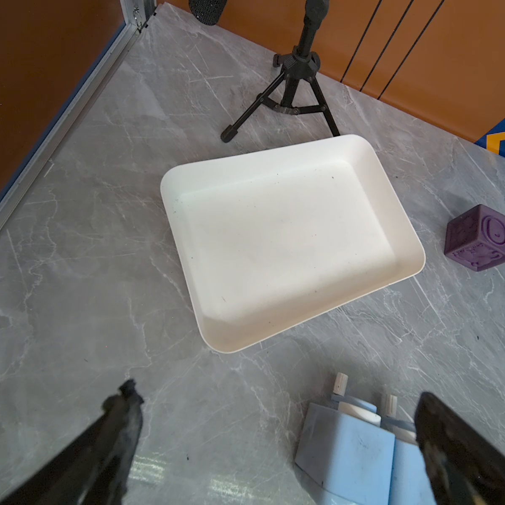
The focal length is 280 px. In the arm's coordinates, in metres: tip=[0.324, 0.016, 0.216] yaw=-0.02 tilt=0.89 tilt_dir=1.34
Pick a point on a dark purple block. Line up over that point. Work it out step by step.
Dark purple block: pixel (479, 243)
Where the gripper would land: (229, 387)
Error right in the image ~ 0.297 m
Error up in the image ~ 0.154 m
Image right, in the arm's axes = (cos(yaw), sin(yaw)) = (cos(-0.02), sin(-0.02)) = (1.000, -0.020)
Image up, in the arm's axes = (-sin(yaw), cos(yaw)) = (0.020, 1.000)
Move = error right * image right + error up * image up = 0.297 * (1.000, -0.020) + 0.154 * (0.020, 1.000) = (0.300, 0.148) m
New position = tip + move = (0.324, 0.016) + (0.300, 0.148) = (0.624, 0.164) m
Distance to move = sqrt(0.300**2 + 0.148**2) = 0.335 m
Lined up before moving (within 0.02 m)? 0.335 >= 0.02, so no
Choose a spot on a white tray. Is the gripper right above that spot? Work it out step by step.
White tray: pixel (294, 232)
Where the gripper would land: (229, 387)
Error right in the image ~ 0.068 m
Error up in the image ~ 0.163 m
Image right, in the arm's axes = (cos(yaw), sin(yaw)) = (cos(-0.02), sin(-0.02)) = (1.000, -0.020)
Image up, in the arm's axes = (-sin(yaw), cos(yaw)) = (0.020, 1.000)
Move = error right * image right + error up * image up = 0.068 * (1.000, -0.020) + 0.163 * (0.020, 1.000) = (0.071, 0.162) m
New position = tip + move = (0.324, 0.016) + (0.071, 0.162) = (0.395, 0.178) m
Distance to move = sqrt(0.071**2 + 0.162**2) = 0.177 m
Lined up (within 0.02 m)? 0.177 >= 0.02, so no
